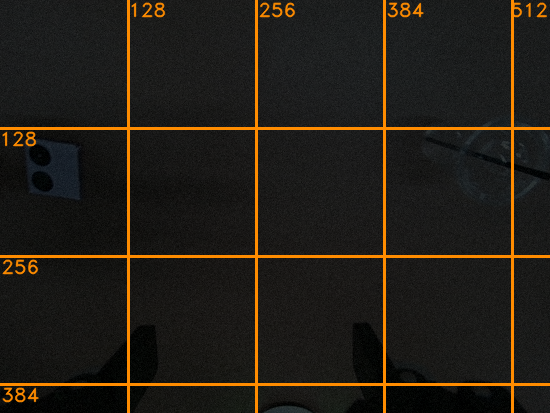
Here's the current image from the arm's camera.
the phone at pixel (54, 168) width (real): 8.1 centimetres.
